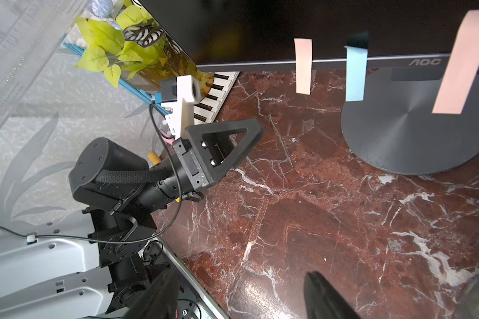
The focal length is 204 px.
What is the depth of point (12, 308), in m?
0.24
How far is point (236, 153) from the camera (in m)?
0.23
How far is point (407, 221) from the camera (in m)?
0.30
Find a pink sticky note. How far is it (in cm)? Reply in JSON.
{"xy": [303, 66], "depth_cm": 25.4}
